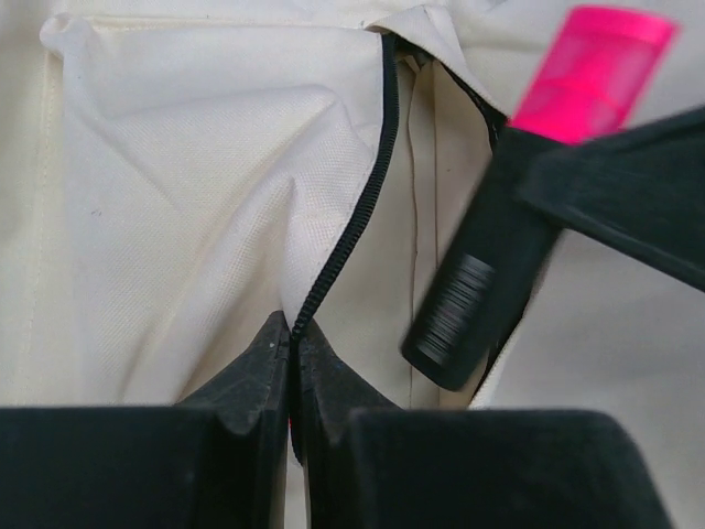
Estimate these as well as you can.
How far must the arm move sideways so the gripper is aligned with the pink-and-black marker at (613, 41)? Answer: 0.076 meters right to line up with the pink-and-black marker at (613, 41).
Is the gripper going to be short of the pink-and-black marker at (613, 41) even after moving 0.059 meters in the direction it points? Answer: no
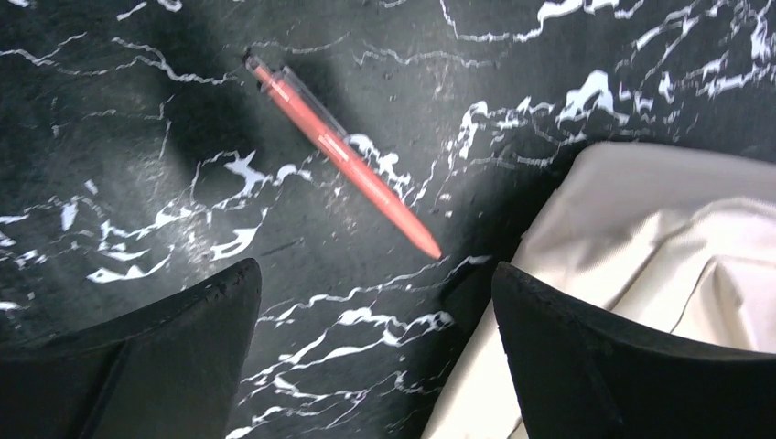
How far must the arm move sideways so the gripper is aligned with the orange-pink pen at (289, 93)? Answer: 0.037 meters left to line up with the orange-pink pen at (289, 93).
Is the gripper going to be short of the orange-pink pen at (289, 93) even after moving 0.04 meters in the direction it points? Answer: yes
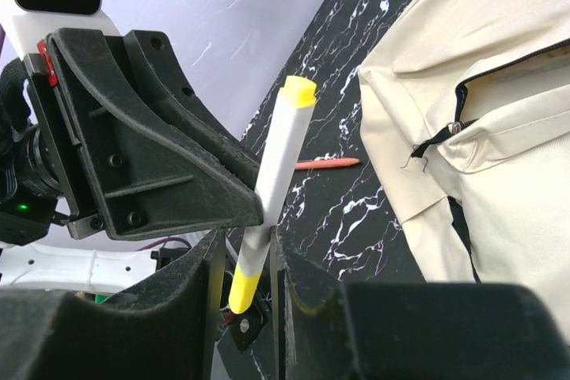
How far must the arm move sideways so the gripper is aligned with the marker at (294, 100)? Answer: 0.018 meters right to line up with the marker at (294, 100).
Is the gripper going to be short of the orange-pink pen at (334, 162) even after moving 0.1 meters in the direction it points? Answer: yes
